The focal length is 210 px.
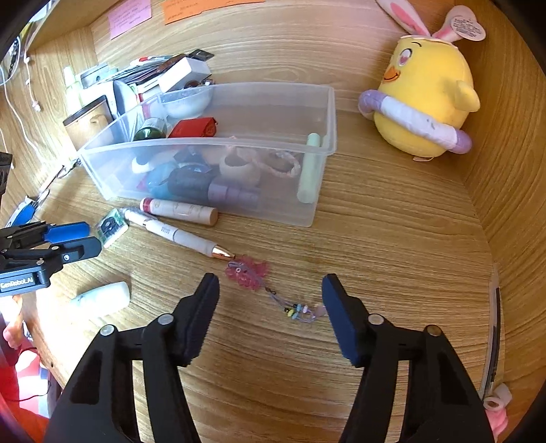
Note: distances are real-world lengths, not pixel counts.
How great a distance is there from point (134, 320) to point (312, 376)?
127mm

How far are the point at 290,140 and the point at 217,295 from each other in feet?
0.69

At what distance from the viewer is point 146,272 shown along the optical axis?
0.480 ft

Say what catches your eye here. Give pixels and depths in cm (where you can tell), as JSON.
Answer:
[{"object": "pink charm", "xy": [248, 270], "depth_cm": 14.1}, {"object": "yellow chick plush", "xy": [427, 94], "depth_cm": 13.9}, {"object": "beaded cord", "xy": [296, 309]}, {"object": "cream tube", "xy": [181, 210], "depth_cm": 16.8}, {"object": "clear bin", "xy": [320, 112]}]

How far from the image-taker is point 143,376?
0.09 meters

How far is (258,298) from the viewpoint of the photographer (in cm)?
13.2

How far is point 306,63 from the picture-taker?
10.77 inches

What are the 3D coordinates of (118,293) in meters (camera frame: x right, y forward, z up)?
(-0.111, 0.121, -0.049)

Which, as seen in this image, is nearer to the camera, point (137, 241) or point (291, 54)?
point (137, 241)

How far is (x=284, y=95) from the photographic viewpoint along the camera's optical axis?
0.22 metres

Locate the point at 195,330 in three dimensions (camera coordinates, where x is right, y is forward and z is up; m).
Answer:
(-0.029, 0.071, -0.040)

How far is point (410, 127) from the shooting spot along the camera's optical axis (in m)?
0.16

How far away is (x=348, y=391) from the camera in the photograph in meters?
0.09

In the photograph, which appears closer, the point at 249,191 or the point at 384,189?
the point at 249,191

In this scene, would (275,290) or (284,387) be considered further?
(275,290)

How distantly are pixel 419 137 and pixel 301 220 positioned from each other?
0.537 ft

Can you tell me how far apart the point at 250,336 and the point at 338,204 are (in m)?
0.13

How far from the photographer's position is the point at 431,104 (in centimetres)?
14.1
